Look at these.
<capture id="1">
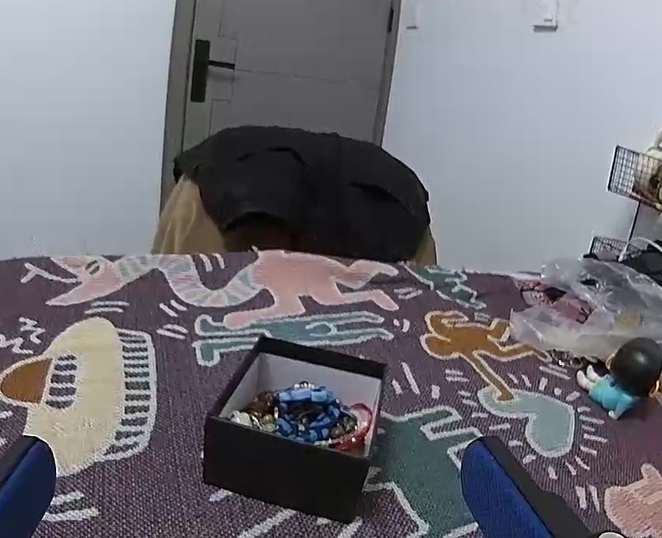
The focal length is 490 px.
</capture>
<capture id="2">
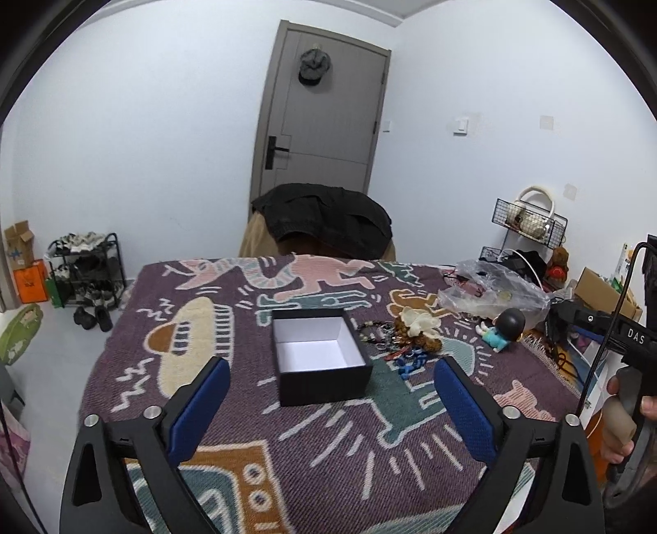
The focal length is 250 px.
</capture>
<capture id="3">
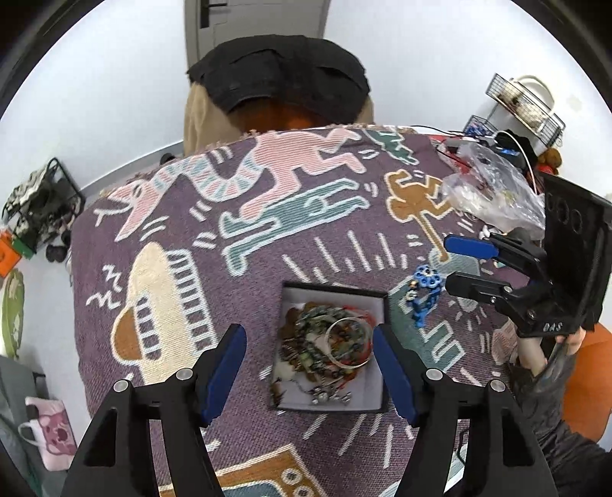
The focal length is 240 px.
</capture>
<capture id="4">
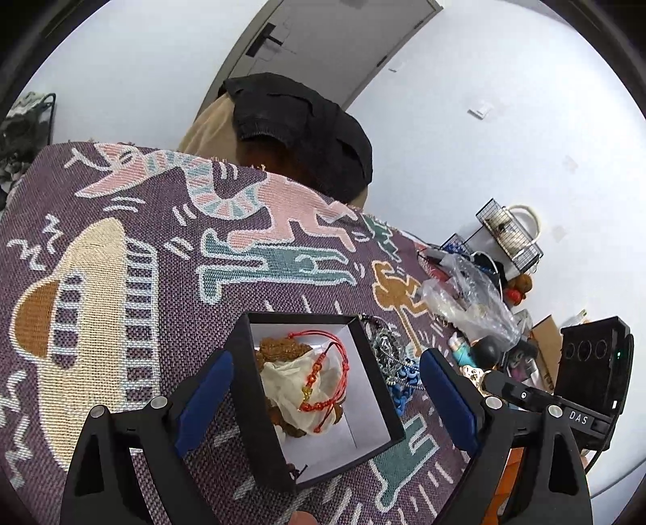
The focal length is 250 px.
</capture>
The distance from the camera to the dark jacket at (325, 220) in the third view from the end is 32 in.
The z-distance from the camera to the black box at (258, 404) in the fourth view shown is 5 in.
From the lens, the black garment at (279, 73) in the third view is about 17 in away.
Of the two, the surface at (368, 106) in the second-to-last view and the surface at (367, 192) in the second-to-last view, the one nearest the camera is the surface at (367, 192) in the second-to-last view.
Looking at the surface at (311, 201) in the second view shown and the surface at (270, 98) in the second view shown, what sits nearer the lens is the surface at (311, 201) in the second view shown.
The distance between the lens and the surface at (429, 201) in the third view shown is 15 in.
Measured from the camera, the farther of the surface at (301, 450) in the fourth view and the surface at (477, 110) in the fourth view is the surface at (477, 110) in the fourth view.
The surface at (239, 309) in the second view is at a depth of 16 in.
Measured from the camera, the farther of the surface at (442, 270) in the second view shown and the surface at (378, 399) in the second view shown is the surface at (442, 270) in the second view shown.
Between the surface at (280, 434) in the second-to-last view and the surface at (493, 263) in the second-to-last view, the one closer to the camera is the surface at (280, 434) in the second-to-last view.
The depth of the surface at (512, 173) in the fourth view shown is 28 in.
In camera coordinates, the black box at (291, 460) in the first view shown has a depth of 11 in.
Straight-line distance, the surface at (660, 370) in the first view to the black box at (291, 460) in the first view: 16 in.
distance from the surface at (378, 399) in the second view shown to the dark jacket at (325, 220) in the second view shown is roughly 25 in
